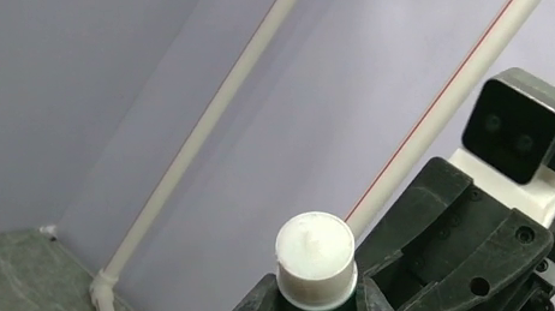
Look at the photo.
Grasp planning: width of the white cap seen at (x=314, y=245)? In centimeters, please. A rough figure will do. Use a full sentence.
The span of the white cap seen at (x=314, y=245) from edge to edge is 2 cm.
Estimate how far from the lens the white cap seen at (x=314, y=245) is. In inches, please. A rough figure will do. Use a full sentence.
Looking through the camera, the white cap seen at (x=314, y=245) is about 5 in away.
